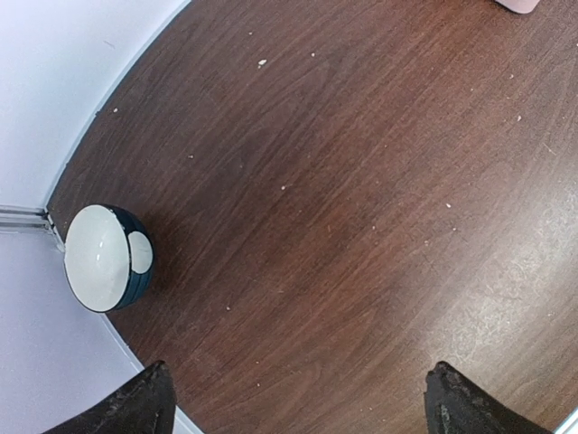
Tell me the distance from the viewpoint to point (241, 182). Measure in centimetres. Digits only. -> 29.3
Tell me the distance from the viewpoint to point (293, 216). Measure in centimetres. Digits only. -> 28.0
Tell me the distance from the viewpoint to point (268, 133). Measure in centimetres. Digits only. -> 28.9
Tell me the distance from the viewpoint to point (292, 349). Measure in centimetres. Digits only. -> 27.6
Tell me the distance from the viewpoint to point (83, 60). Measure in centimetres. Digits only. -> 29.8
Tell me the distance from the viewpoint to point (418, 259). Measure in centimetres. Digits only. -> 25.3
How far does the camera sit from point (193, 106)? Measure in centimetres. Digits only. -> 31.1
